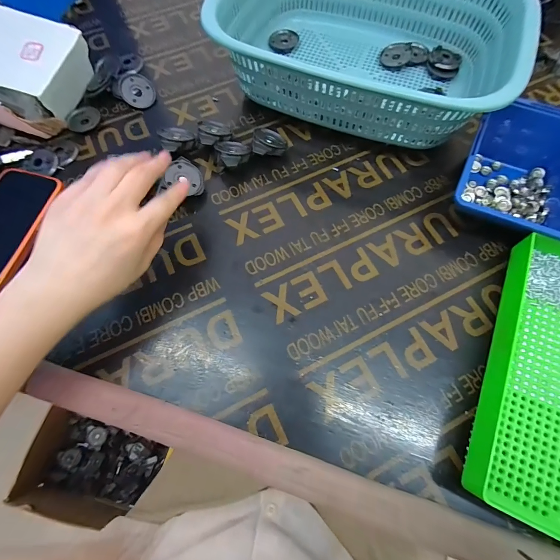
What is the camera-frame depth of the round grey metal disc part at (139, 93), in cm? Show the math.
Opposite edges: (118, 91), (155, 91)
Real size across the line of sight ≈ 4.9 cm
Size in pixels = 155 − 118 = 37 px
Focal length ≈ 300 px
Distance from the camera = focal length × real size / size in pixels = 300 × 4.9 / 37 = 39.7 cm
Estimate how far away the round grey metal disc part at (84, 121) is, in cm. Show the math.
Opposite edges: (67, 119), (100, 119)
Real size across the line of sight ≈ 4.3 cm
Size in pixels = 100 − 67 = 33 px
Distance from the camera = focal length × real size / size in pixels = 300 × 4.3 / 33 = 39.1 cm
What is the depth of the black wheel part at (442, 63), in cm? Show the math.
Opposite edges: (441, 46), (441, 81)
Real size across the line of sight ≈ 4.7 cm
Size in pixels = 81 − 46 = 35 px
Distance from the camera = focal length × real size / size in pixels = 300 × 4.7 / 35 = 40.3 cm
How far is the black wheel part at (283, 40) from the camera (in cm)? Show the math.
Opposite edges: (267, 42), (299, 42)
Real size across the line of sight ≈ 4.5 cm
Size in pixels = 299 − 267 = 32 px
Distance from the camera = focal length × real size / size in pixels = 300 × 4.5 / 32 = 42.2 cm
